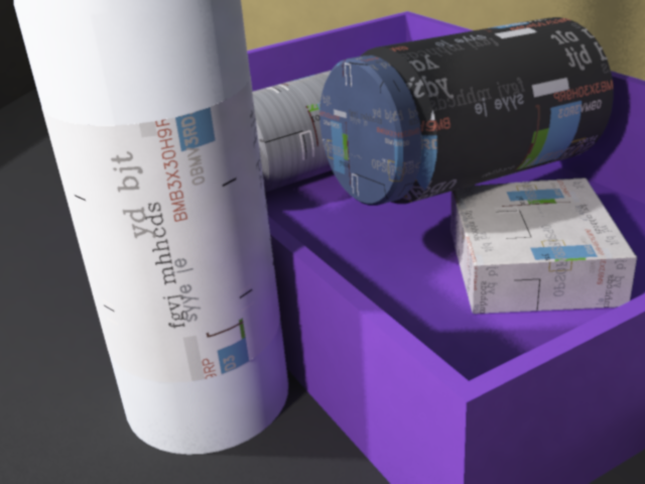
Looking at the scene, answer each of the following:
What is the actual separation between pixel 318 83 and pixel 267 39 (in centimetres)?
32.9

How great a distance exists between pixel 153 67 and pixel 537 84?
0.238 metres

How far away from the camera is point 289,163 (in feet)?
1.629

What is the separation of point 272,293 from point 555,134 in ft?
0.653

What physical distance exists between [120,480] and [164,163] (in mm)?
141

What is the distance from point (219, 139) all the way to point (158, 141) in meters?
0.022

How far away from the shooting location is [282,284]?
0.337 metres

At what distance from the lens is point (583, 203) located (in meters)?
0.419

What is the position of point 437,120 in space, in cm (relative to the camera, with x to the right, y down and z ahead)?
(5.7, -6.0, 37.8)

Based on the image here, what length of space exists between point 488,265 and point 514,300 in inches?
1.02

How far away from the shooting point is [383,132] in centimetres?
38.2

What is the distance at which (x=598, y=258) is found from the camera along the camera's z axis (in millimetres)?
372

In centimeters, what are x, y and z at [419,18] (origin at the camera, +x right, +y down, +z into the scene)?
(7.7, -17.6, 60.6)

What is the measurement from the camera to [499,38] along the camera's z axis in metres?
0.415

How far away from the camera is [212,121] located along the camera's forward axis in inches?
10.19

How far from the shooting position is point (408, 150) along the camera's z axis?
14.83 inches

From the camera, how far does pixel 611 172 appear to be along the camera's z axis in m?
0.489

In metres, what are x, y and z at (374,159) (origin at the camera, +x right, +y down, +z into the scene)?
(0.027, -0.042, 0.396)
